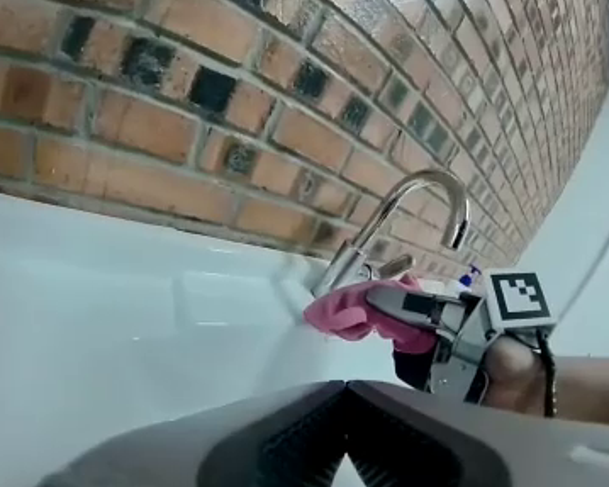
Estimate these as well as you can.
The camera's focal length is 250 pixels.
the faucet at (380, 219) → point (374, 85) length	190 millimetres.
true distance point (426, 162) to point (452, 50)	203 millimetres.
farther from viewpoint point (190, 100) vs the faucet at (380, 219)	The faucet at (380, 219).
front-most of point (426, 162), point (477, 343)	Point (477, 343).
